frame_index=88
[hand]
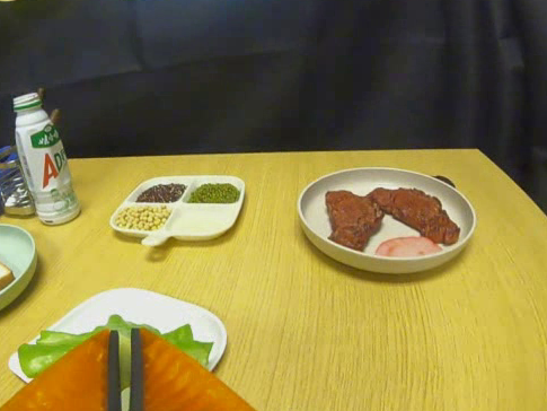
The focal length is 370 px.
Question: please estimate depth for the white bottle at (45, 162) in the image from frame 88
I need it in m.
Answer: 0.410 meters.

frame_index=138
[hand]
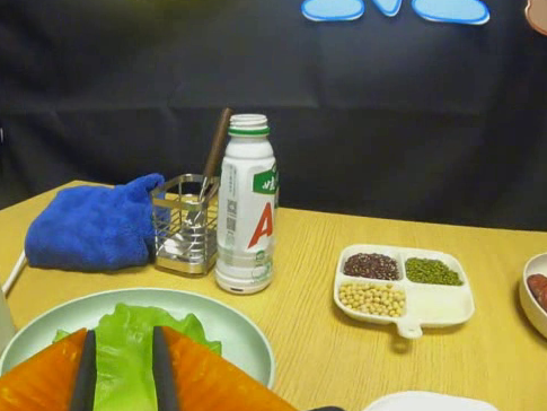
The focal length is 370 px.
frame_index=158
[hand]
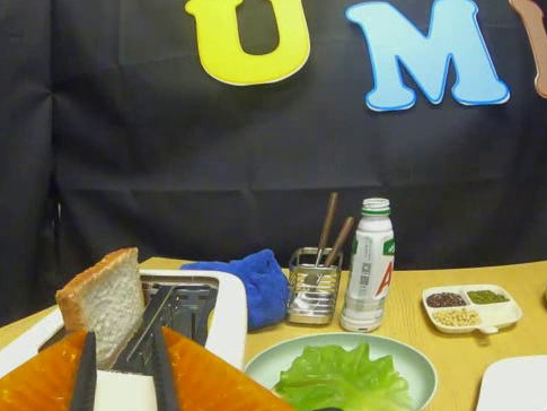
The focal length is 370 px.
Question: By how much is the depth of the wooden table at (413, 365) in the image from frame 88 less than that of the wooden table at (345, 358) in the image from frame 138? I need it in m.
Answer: 0.064 meters.

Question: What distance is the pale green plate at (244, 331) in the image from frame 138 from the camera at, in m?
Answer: 0.290 meters.

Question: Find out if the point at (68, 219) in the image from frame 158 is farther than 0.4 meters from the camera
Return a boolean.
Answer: True

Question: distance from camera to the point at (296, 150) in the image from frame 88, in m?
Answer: 0.765 meters.

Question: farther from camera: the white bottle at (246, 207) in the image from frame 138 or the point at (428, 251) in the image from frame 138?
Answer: The point at (428, 251) in the image from frame 138.

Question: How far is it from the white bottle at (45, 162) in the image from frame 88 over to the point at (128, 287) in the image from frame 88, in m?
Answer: 0.235 meters.

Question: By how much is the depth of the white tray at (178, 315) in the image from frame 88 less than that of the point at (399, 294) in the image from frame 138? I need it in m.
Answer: 0.080 meters.

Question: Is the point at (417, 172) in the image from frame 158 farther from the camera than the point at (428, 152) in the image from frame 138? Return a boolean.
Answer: True

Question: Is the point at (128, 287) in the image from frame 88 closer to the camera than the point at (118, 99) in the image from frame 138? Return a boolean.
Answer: True

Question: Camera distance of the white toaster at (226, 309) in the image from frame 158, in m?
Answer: 0.222 meters.

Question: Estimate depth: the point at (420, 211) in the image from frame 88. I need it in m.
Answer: 0.406 meters.

